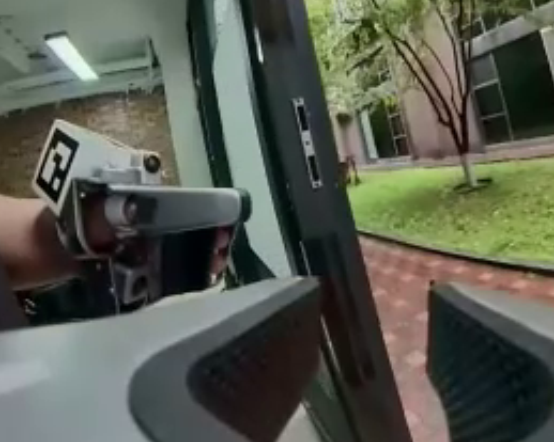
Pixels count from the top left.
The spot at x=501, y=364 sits 6 cm from the camera.
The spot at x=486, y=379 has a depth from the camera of 7 cm.
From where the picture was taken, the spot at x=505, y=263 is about 196 cm away.
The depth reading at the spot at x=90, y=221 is 24 cm.
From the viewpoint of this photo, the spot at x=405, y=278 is 253 cm away.
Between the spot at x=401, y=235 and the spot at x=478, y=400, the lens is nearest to the spot at x=478, y=400.
